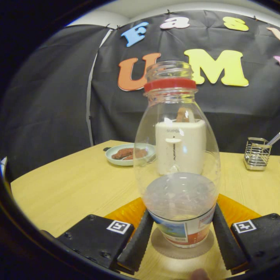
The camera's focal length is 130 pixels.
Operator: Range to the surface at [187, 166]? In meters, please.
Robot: 0.070
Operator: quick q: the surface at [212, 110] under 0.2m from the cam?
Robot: No.
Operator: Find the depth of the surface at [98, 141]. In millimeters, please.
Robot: 1035
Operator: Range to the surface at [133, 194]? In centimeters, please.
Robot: 27.0
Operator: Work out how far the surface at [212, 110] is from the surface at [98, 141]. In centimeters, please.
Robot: 87.4
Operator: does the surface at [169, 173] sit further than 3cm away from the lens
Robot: Yes.
